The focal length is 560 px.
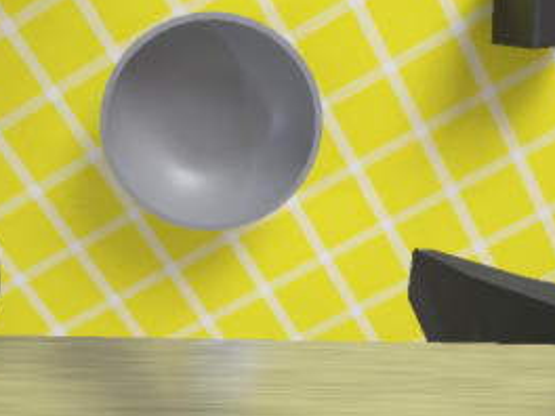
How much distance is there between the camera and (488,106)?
27.5 cm

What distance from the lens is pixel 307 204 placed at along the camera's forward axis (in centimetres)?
28.1

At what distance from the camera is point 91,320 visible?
0.29 metres

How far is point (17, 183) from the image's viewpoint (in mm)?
258

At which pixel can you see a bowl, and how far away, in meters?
(211, 120), 0.256 meters

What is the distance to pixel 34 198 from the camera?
261mm

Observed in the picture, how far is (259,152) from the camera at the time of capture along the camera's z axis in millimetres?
261

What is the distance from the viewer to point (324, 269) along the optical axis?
29.4 centimetres
